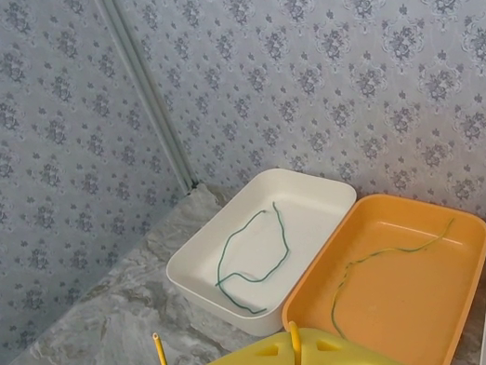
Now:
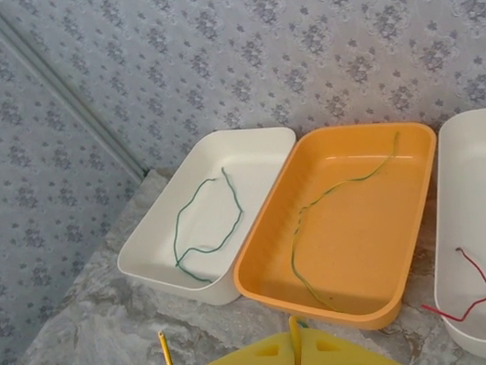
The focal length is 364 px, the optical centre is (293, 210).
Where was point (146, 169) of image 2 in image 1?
[195, 182]
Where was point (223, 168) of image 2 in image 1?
[274, 203]
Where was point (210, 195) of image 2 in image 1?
[261, 226]
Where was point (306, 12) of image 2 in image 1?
[403, 97]
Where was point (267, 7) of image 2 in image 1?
[369, 83]
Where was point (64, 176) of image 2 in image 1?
[126, 171]
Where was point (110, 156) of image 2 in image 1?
[168, 162]
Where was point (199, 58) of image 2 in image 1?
[289, 104]
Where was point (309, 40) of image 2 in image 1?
[397, 119]
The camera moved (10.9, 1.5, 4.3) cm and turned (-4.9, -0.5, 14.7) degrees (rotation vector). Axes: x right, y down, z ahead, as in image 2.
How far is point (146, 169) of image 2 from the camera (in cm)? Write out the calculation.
In image 1: (195, 182)
Lens distortion: small
Without the rotation = (195, 182) rotated by (4.9, 0.5, -14.7) degrees = (190, 177)
Disparity in x = 190 − 146 = 44 px
Pixels from centre = 190 − 293 = -103 px
Depth = (focal length × move right − pixels from centre × move ahead) ÷ disparity = (364 × 10.9 − (-103) × 4.3) ÷ 44 = (3967.6 − (-442.9)) ÷ 44 = 4410.5 ÷ 44 = 100.2 cm
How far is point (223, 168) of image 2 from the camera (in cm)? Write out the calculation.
In image 1: (274, 203)
Lens distortion: small
Without the rotation = (274, 203) rotated by (4.9, 0.5, -14.7) degrees = (272, 177)
Disparity in x = 272 − 223 = 49 px
Pixels from centre = 272 − 293 = -21 px
Depth = (focal length × move right − pixels from centre × move ahead) ÷ disparity = (364 × 10.9 − (-21) × 4.3) ÷ 49 = (3967.6 − (-90.3)) ÷ 49 = 4057.9 ÷ 49 = 82.8 cm
